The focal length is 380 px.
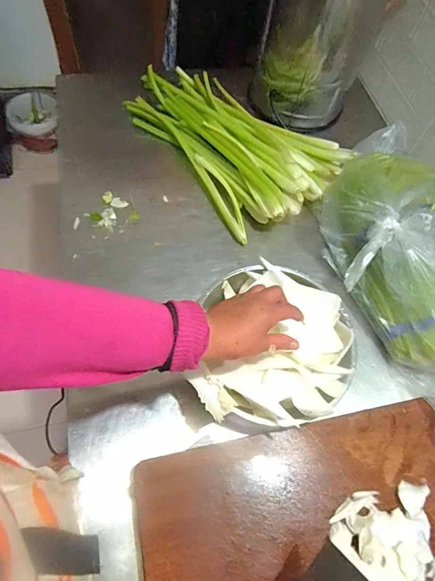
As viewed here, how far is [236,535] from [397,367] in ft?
1.19

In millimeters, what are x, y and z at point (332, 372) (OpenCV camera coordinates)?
(172, 122, 558)

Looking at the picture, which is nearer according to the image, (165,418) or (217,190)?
(165,418)

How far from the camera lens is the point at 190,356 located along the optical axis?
1.340 ft

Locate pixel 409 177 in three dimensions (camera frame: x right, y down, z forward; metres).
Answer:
(0.352, -0.207, 0.687)

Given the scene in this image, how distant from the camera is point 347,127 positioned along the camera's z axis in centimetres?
105.9

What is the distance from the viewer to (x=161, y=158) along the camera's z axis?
32.48 inches

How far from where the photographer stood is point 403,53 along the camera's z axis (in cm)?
87.2

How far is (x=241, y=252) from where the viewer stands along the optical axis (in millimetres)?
725

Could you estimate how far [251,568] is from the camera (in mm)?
470

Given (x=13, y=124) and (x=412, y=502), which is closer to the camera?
(x=412, y=502)

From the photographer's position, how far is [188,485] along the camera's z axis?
514 millimetres

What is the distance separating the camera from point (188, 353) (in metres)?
0.41

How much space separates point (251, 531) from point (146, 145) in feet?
2.48

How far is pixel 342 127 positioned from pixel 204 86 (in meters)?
0.43

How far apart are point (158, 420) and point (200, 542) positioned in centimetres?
17.0

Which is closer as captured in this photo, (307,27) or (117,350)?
(117,350)

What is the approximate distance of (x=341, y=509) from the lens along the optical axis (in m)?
0.51

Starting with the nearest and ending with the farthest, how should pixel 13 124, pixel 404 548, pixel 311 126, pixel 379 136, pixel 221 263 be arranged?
1. pixel 404 548
2. pixel 221 263
3. pixel 379 136
4. pixel 311 126
5. pixel 13 124

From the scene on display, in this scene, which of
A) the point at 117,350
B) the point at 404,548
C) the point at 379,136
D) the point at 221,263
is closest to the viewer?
the point at 117,350

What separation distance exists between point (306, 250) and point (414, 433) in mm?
372

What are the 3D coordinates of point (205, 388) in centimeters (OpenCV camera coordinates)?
(-1.6, 13.6, 52.2)

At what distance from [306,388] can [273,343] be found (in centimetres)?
10.0
